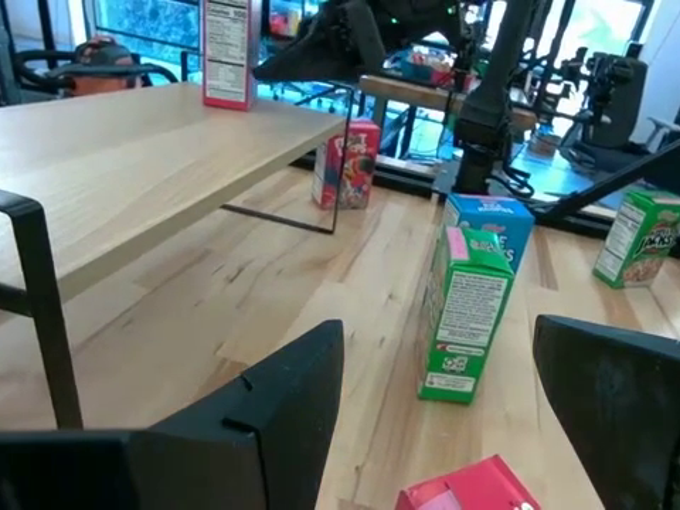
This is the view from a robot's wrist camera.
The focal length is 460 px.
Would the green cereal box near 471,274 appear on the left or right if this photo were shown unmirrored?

Right.

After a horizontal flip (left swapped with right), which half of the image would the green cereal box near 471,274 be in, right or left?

Left.

